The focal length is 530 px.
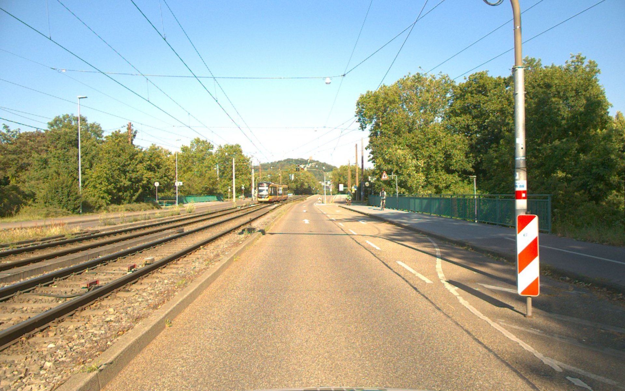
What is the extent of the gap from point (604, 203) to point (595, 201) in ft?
1.04

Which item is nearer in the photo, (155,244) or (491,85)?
(155,244)

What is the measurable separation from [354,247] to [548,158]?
1206cm

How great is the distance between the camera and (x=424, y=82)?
71420 mm

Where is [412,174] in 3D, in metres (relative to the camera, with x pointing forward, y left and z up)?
(58.36, -10.55, 1.89)

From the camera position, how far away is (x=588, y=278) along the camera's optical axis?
9642 millimetres

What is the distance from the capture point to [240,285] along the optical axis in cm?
899

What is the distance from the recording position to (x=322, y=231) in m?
23.1

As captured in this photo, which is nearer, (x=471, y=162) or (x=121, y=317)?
(x=121, y=317)

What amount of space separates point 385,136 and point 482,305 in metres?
66.1

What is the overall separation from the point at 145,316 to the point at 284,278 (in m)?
3.74

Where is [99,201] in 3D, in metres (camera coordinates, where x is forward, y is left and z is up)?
(43.63, 18.14, -0.75)

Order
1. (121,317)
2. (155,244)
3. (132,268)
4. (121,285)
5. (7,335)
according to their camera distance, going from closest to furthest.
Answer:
(7,335), (121,317), (121,285), (132,268), (155,244)

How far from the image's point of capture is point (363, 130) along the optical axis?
78010mm

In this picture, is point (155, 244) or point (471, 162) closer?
point (155, 244)

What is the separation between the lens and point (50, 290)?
8746 mm

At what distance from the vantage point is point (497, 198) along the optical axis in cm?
2302

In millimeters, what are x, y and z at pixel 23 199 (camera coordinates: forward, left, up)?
(54902, 30704, -720)

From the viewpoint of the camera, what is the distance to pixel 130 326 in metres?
6.01

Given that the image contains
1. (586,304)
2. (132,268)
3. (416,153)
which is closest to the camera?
(586,304)

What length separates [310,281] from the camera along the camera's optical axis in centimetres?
953

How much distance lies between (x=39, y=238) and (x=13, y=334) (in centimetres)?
1319

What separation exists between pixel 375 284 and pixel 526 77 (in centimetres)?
5463
